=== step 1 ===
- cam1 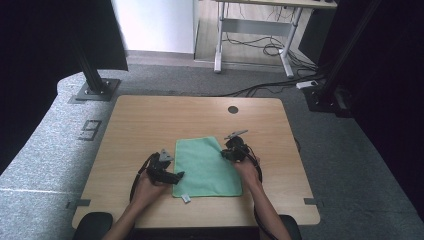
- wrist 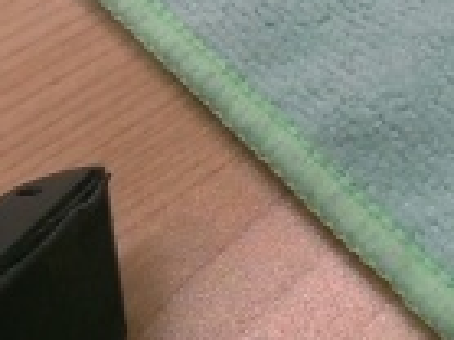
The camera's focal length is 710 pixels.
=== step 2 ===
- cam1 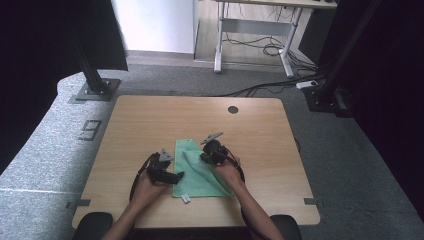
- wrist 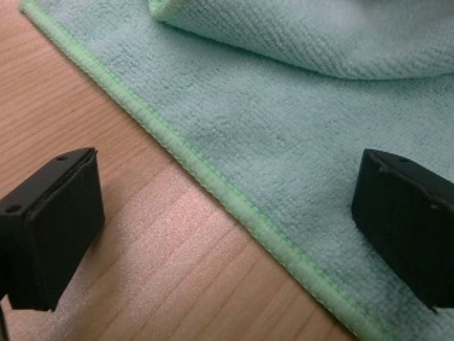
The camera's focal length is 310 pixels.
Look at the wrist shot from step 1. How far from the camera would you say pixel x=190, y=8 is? 0.127m
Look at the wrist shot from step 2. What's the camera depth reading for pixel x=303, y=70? 0.119m
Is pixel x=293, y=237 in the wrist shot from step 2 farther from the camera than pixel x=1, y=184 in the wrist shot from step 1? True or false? false
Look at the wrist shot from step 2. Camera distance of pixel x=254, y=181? 0.099m
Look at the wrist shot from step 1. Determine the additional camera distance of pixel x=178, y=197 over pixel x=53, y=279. 0.032m
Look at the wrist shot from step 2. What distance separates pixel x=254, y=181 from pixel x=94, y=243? 0.054m
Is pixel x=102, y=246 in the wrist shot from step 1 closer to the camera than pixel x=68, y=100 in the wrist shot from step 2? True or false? true
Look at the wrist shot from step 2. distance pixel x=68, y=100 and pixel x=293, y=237 0.096m
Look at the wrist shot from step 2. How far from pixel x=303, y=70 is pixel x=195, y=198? 0.064m
